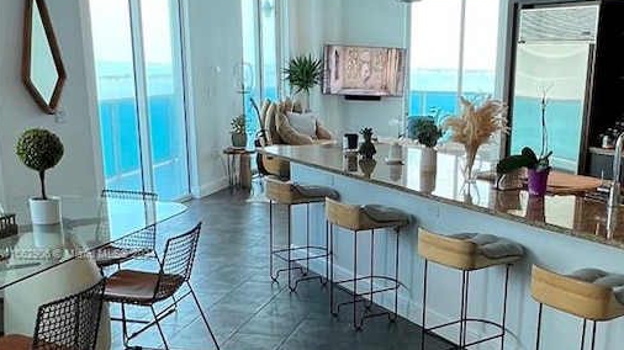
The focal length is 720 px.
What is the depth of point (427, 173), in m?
4.875
